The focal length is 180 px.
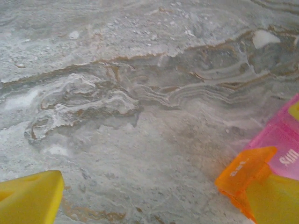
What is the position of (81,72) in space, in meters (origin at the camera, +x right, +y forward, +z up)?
(-0.065, 0.174, 0.038)

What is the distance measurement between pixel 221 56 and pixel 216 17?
42 mm

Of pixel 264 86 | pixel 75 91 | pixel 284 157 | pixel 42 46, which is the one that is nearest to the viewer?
pixel 284 157

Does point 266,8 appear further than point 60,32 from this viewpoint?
No

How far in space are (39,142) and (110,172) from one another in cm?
7.1

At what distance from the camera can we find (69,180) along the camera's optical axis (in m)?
0.147

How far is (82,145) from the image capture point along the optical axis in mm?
153

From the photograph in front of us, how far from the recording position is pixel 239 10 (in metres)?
0.169

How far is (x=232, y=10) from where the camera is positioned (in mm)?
170

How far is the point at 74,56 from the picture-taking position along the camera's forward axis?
180 millimetres

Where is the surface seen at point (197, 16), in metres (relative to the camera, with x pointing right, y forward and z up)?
(0.046, 0.174, 0.092)

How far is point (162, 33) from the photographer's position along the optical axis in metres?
0.174

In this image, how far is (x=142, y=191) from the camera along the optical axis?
13.7 cm

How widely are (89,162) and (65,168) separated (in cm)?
2.1

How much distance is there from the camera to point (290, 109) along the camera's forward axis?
0.364 ft

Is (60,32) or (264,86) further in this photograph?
(60,32)

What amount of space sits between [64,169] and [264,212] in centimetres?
13.9
